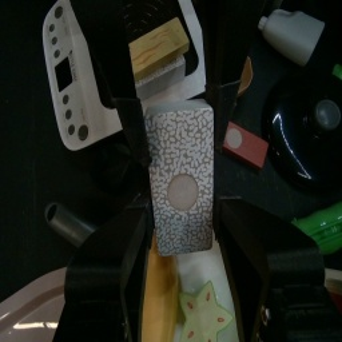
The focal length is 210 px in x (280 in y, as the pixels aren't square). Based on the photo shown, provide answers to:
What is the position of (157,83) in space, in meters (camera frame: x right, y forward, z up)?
(-0.015, 0.213, 0.066)

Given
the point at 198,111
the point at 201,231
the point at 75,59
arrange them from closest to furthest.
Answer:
the point at 198,111 → the point at 201,231 → the point at 75,59

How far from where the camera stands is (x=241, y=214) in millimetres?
98

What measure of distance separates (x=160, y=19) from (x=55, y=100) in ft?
0.453

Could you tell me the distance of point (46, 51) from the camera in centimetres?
25.4

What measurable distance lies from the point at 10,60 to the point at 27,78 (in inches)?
1.37

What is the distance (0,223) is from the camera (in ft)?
0.760

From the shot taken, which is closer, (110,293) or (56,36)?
(110,293)

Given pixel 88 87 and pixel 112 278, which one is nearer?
pixel 112 278

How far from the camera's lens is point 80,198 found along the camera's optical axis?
0.236 meters

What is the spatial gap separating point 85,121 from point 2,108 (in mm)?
132

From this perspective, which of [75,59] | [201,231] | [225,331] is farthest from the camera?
[75,59]

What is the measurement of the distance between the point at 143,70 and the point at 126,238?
14.3cm

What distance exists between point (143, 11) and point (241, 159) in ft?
0.552

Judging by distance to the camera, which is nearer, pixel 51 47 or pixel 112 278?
pixel 112 278

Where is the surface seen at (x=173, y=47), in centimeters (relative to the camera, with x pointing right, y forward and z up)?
(0.1, 19.7, 8.7)

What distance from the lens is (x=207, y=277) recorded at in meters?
0.213

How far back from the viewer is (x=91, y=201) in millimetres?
236

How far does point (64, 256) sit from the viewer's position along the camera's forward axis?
22.3cm

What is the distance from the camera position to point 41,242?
22.6cm

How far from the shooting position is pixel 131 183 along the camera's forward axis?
0.238m

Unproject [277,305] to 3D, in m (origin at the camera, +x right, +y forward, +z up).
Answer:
(0.035, 0.069, -0.033)

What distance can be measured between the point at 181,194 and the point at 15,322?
20.8cm
